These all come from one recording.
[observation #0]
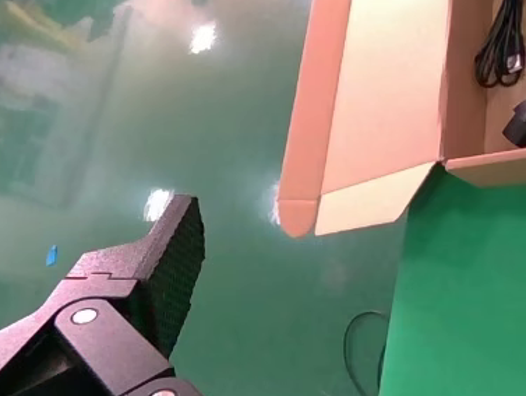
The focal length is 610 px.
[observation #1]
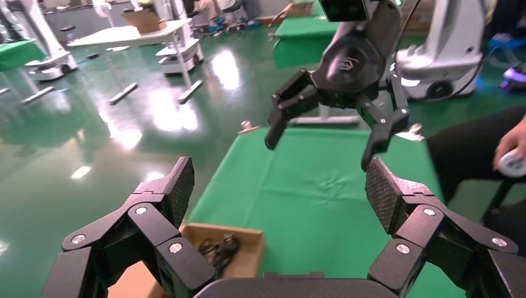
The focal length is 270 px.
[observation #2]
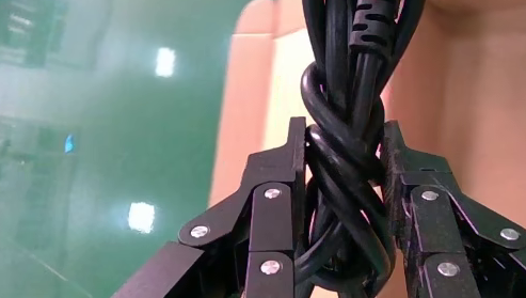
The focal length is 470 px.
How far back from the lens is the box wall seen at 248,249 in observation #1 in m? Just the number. 0.6
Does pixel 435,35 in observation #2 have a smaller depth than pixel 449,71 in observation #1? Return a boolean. true
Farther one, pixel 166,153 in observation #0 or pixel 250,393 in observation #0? pixel 166,153 in observation #0
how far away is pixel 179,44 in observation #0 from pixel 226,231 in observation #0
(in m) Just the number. 0.9
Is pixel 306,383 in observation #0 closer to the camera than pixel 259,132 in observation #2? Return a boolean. false
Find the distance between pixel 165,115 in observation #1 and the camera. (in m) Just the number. 2.7
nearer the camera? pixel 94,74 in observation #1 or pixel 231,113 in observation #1 pixel 231,113 in observation #1
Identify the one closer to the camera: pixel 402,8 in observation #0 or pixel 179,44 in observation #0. pixel 402,8 in observation #0
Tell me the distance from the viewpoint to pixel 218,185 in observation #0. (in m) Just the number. 1.9
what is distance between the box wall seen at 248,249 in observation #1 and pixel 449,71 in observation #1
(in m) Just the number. 2.1
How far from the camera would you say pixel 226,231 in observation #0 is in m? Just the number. 1.8
